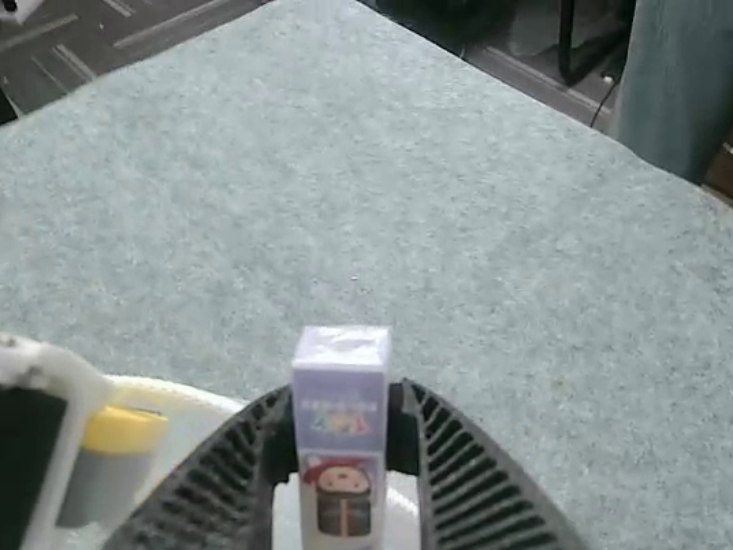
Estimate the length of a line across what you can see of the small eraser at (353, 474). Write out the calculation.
Real size ≈ 1.7 cm
Opposite edges: (300, 474), (384, 474)
Size in the image = 384 - 300 = 84 px
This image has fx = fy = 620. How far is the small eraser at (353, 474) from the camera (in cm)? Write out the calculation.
Depth = focal length * real size / size in the image = 620 * 1.7 / 84 = 12.5 cm
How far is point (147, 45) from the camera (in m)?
1.68
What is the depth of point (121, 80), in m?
0.57
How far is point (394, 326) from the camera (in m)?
0.40
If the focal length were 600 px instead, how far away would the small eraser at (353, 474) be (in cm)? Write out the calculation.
Depth = focal length * real size / size in the image = 600 * 1.7 / 84 = 12.1 cm
